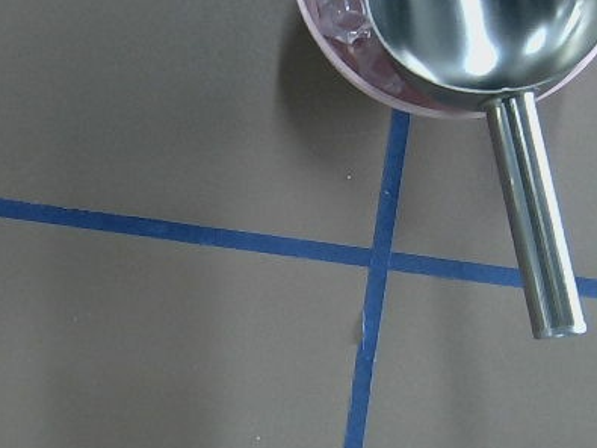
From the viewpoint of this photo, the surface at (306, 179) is 14.7 inches away.
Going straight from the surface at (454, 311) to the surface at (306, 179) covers 4.1 inches.
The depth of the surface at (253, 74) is 14.8 inches.
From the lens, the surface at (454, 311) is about 14.7 inches away.
